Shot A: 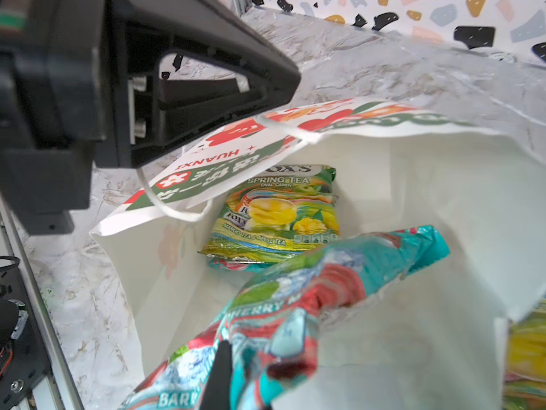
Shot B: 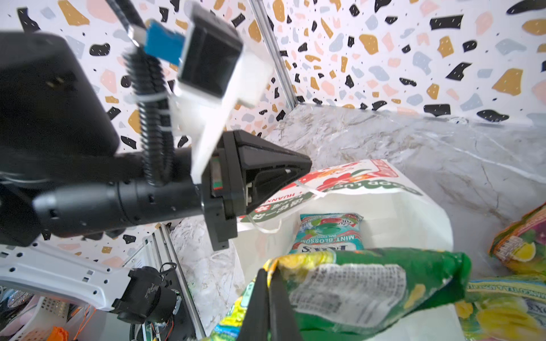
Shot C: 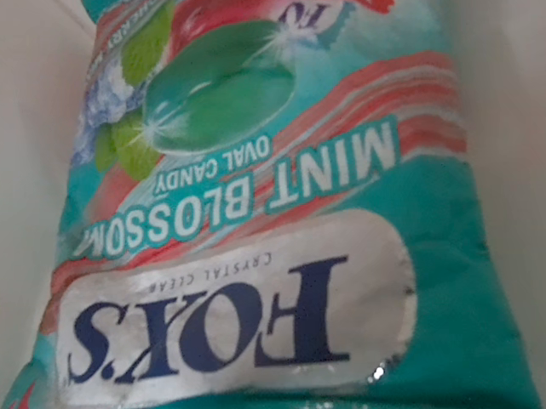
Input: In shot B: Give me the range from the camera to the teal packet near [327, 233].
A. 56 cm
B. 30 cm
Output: B
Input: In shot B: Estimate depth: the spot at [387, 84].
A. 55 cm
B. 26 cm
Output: A
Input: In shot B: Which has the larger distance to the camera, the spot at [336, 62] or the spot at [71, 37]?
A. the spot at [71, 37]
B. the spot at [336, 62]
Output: B
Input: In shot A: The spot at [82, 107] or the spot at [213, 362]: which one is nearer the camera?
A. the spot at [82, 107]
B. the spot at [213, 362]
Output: A
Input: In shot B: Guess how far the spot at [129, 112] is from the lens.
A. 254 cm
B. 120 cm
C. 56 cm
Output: C
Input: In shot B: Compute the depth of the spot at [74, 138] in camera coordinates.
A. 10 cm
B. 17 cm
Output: A
